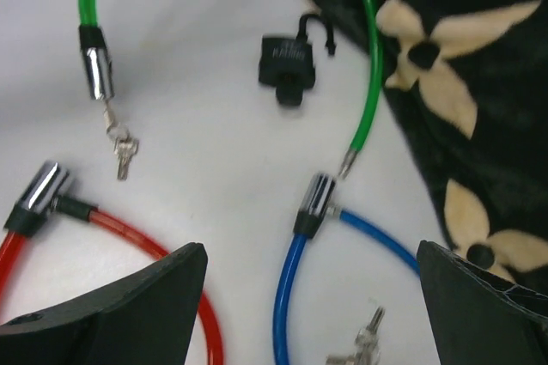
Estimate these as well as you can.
(1) how much distance between gripper fingers and the key at column 125, row 145
Give it in inches.
Solution: 10.0
(2) If I'm looking through this camera, how far away is the black padlock at column 288, row 62, in inches?
Solution: 14.2
(3) How far do the fingertips need to slide left or right to match up with the black padlock at column 288, row 62, in inches? Use signs: + is left.
Solution: +1.0
